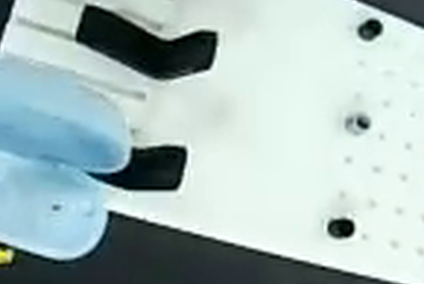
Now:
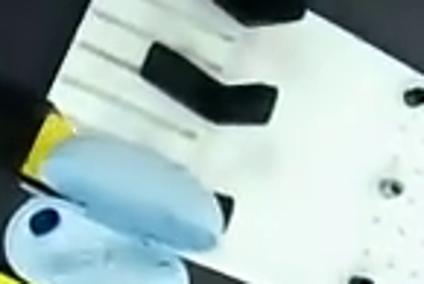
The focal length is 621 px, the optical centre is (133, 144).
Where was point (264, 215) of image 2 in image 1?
[223, 165]
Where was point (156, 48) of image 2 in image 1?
[89, 11]
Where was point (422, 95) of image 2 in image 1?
[377, 27]
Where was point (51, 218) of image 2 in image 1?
out of view
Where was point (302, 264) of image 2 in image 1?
[273, 212]
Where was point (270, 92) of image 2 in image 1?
[210, 37]
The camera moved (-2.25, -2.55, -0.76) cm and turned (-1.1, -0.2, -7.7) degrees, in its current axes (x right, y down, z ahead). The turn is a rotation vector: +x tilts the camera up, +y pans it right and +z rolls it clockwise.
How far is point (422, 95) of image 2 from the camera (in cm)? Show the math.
In image 1: (377, 27)
Lens distortion: too large to triangulate
Depth by eye ≈ 34.7 cm
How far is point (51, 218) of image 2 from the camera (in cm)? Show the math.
In image 1: out of view, so can't triangulate
Depth by eye ≈ 15.8 cm
